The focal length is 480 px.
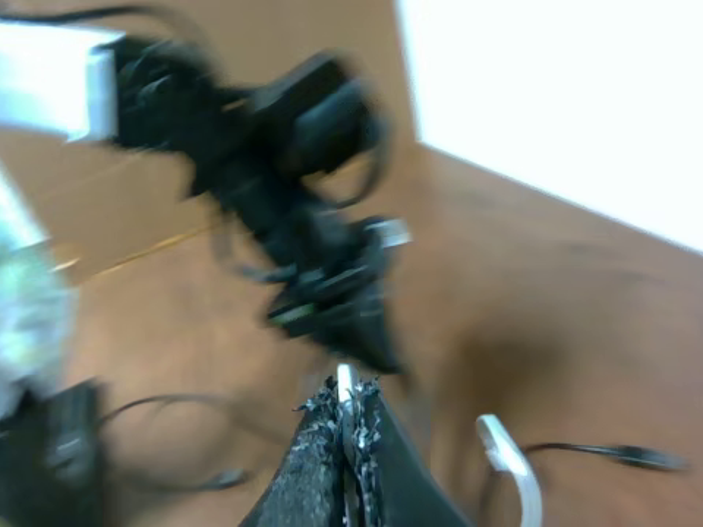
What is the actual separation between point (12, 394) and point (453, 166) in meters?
0.792

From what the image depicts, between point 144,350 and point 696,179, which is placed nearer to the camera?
point 696,179

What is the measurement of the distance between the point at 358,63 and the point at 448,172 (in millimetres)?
280

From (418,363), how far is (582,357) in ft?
0.545

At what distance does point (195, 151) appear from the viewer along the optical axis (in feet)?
0.873

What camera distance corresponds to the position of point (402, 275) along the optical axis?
677mm

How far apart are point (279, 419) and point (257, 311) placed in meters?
0.209

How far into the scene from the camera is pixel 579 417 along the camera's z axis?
0.435 m

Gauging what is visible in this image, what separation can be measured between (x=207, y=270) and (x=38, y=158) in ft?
1.136

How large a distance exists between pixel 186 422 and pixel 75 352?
0.297m

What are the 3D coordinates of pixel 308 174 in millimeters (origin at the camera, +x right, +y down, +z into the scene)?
(-28, -57, 308)

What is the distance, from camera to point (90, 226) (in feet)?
2.865

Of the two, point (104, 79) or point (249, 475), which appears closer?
point (104, 79)

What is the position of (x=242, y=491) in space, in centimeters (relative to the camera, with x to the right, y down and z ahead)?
(-10.5, 21.9, 45.2)

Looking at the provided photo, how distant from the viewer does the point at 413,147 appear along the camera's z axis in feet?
3.476

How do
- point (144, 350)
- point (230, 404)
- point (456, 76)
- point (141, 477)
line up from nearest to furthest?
point (141, 477), point (230, 404), point (144, 350), point (456, 76)

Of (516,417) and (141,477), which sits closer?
(516,417)

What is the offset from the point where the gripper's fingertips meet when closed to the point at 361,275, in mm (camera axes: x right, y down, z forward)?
(10, -26, 222)

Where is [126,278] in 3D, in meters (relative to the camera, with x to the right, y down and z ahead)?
(-0.422, 0.029, 0.873)

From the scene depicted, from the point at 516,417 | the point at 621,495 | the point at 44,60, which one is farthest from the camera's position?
the point at 516,417

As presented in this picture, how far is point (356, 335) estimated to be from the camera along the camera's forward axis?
327 millimetres

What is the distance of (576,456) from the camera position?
0.406 m

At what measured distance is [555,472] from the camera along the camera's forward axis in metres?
0.400

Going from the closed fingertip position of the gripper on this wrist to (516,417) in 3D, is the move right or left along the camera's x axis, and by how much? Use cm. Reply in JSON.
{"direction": "right", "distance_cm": 15.7}

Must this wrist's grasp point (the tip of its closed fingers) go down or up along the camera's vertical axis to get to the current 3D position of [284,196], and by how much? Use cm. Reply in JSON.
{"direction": "up", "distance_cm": 7.7}

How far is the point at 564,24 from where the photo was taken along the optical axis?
65.0 cm

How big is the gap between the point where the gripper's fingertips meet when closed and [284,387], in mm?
477
